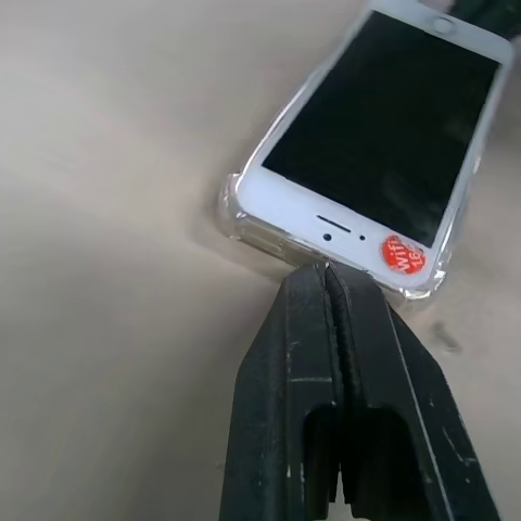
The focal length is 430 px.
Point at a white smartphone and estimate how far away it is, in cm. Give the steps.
Position in the image: (366, 162)
Edge pixels: (299, 91), (471, 175)
Span in pixels = √((471 − 299)² + (175 − 91)²) = 191 px
Physical span ≈ 5.7 cm
Distance = focal length × physical span ÷ span in pixels = 430 × 5.7 ÷ 191 = 12.8 cm
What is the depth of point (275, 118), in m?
0.123
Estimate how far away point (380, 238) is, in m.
0.111
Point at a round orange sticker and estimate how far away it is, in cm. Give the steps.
Position in the image: (402, 257)
Edge pixels: (382, 245), (422, 268)
Span in pixels = √((422 − 382)² + (268 − 245)²) = 46 px
Physical span ≈ 1.1 cm
Distance = focal length × physical span ÷ span in pixels = 430 × 1.1 ÷ 46 = 10.3 cm
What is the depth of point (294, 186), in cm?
11.3
